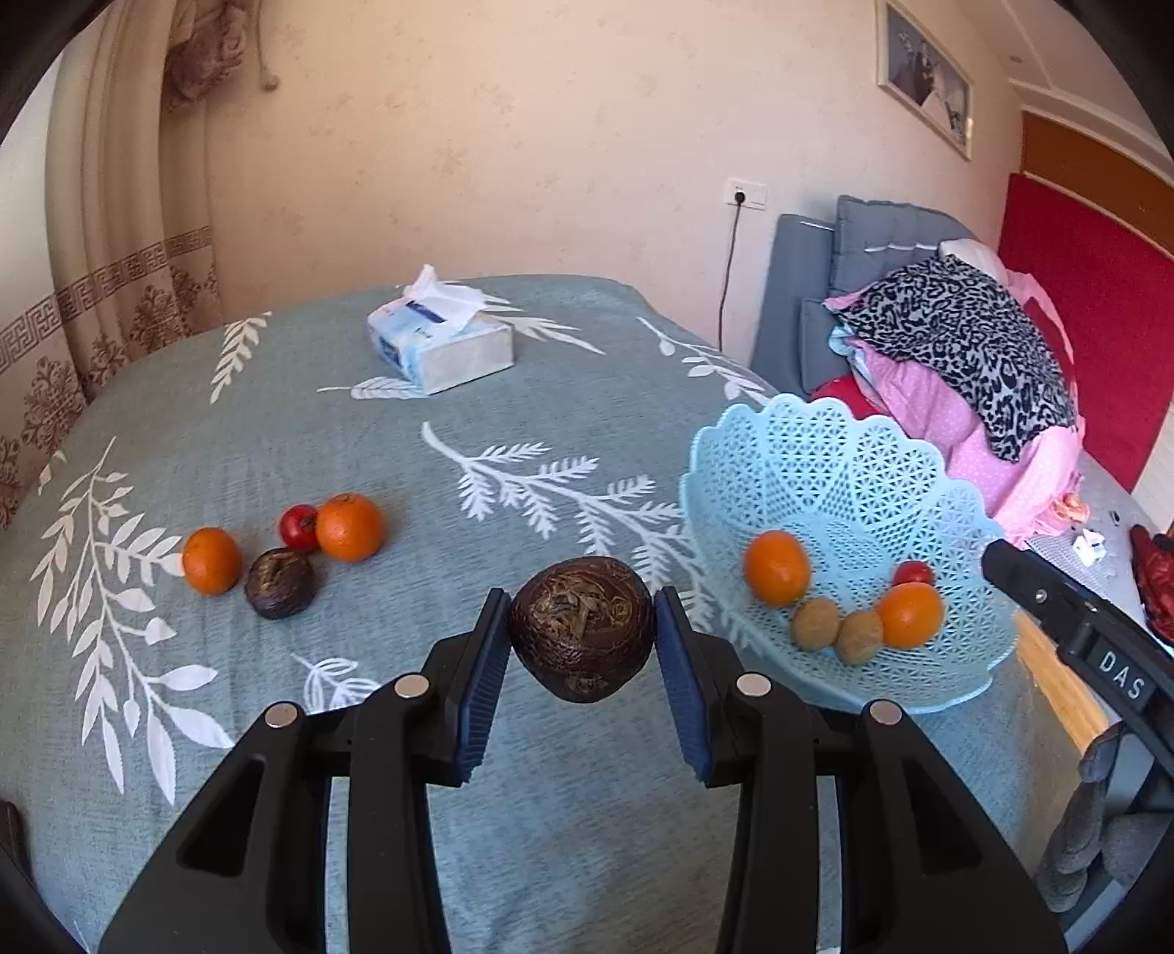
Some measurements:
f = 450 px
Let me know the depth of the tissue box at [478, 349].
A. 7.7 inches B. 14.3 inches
B.
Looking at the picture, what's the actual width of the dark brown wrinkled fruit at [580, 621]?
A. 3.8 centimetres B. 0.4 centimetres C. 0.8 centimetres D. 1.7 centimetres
A.
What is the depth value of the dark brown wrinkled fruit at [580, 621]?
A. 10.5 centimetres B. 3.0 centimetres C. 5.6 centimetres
A.
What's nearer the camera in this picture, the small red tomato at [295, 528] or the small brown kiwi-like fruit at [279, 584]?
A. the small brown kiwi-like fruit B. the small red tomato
A.
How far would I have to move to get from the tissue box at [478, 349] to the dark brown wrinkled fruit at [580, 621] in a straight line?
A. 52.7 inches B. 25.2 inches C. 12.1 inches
C.
